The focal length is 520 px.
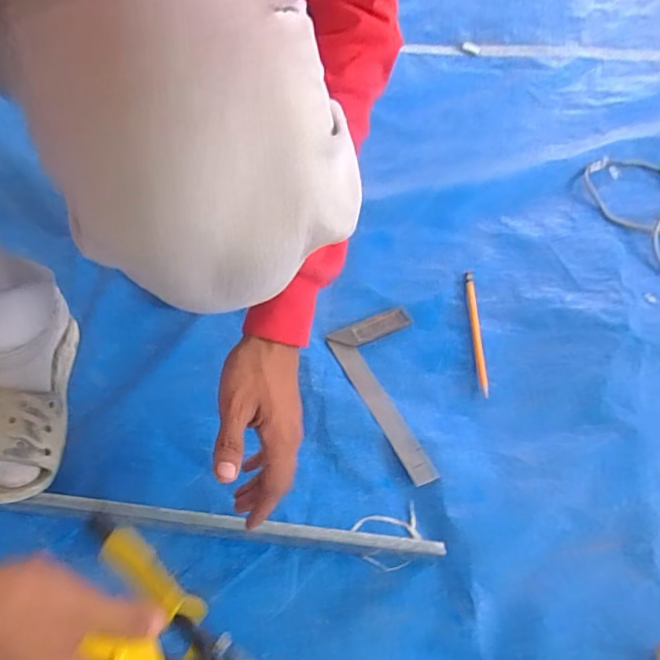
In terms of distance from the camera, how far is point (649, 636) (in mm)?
449

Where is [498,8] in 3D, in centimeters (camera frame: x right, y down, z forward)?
(26.9, -53.4, 104.2)

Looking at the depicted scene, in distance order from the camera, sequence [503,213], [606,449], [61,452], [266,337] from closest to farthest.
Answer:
[266,337] < [61,452] < [606,449] < [503,213]

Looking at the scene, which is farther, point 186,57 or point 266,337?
point 266,337

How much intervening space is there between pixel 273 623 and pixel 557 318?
471mm

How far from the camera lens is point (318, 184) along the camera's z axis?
244 millimetres

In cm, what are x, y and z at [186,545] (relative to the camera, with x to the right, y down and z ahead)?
(-14.2, 21.3, 46.6)

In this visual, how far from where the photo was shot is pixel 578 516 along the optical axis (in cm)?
51.8

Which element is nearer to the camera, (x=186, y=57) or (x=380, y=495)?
(x=186, y=57)

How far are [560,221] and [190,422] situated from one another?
0.535m

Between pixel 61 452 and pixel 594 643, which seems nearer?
pixel 594 643

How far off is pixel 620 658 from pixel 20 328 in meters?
0.587

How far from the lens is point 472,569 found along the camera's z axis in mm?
479

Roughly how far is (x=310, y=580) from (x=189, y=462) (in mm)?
173

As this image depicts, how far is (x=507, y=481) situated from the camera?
0.530 metres

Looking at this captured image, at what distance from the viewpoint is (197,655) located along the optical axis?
0.293 meters

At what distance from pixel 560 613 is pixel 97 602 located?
407 millimetres

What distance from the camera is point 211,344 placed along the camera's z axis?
595 mm

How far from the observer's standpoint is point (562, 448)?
0.557 m

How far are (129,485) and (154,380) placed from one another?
0.129m

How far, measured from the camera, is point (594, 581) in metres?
0.480

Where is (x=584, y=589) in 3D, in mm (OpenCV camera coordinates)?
(224, 237, 474)

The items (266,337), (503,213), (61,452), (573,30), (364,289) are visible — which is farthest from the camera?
(573,30)
